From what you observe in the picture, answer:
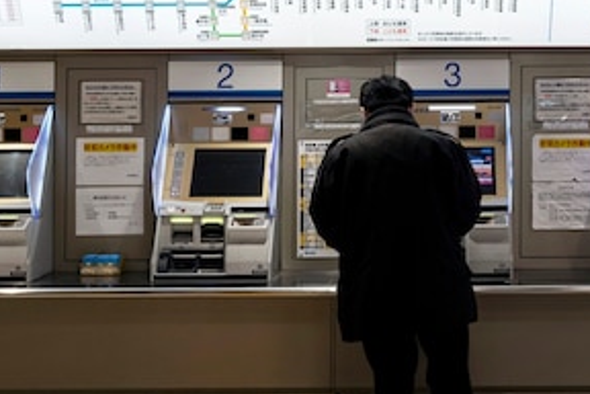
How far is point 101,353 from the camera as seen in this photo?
4.51 m

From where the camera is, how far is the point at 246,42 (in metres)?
4.81

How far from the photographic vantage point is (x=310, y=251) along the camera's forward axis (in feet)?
15.8

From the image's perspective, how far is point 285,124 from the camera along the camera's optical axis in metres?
4.89

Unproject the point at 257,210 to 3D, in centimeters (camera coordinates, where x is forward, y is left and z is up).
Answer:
(455, 16, -5)

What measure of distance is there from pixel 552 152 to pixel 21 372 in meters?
2.50

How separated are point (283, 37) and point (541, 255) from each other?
5.10ft

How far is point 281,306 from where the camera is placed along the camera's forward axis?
14.5 feet

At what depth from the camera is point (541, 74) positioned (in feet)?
15.6

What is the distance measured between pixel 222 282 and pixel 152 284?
0.29m

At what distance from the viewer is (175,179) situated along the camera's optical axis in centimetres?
470

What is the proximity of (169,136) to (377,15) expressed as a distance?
1088 mm

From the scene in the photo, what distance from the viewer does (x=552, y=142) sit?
188 inches

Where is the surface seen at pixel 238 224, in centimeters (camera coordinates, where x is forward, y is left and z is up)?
(453, 24, -11)

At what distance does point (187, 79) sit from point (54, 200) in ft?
2.75

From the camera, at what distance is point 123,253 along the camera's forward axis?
5005mm

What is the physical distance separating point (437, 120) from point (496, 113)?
0.89 feet

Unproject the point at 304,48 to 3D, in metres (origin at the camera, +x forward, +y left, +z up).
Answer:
(4.79, -0.04, 0.68)
